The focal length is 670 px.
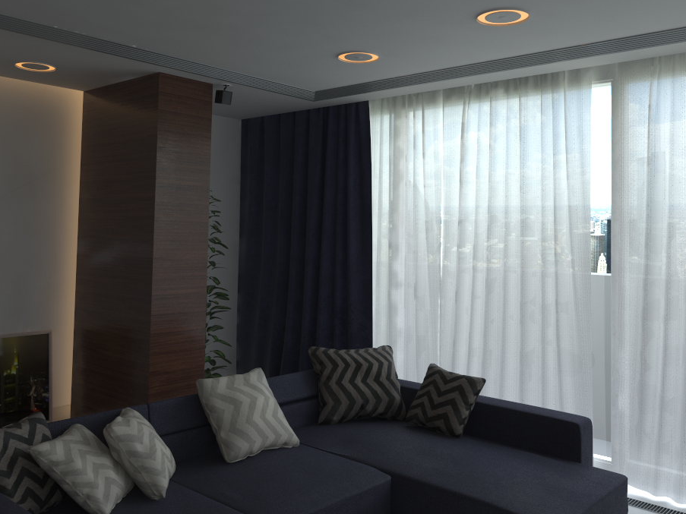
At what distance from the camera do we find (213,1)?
3.03m

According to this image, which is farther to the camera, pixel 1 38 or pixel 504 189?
pixel 504 189

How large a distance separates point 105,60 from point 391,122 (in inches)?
86.3

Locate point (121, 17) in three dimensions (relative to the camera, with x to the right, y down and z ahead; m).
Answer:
(-1.12, -1.21, 3.28)

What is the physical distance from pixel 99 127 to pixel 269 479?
119 inches

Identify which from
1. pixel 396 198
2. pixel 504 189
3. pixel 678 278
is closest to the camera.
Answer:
pixel 678 278

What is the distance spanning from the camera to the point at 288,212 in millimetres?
5971

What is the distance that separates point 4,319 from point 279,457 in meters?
2.60

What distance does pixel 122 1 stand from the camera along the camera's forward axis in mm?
3050

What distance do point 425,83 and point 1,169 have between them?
10.3ft

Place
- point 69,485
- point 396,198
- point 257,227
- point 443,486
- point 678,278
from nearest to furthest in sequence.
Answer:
1. point 69,485
2. point 443,486
3. point 678,278
4. point 396,198
5. point 257,227

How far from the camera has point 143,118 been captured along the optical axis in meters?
4.55

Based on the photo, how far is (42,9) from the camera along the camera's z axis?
3.17 metres

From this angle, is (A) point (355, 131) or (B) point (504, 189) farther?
(A) point (355, 131)

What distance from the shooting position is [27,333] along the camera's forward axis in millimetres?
5017

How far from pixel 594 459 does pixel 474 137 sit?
7.45 feet

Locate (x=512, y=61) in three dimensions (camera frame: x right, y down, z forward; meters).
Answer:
(1.03, -1.19, 4.02)

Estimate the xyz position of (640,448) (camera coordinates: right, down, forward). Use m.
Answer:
(1.72, 1.10, 4.06)

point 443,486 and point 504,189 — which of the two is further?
point 504,189

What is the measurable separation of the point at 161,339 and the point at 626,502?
2.92 meters

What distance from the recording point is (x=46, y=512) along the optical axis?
283cm

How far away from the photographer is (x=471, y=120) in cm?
480

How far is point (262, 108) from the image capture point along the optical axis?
5.71 metres
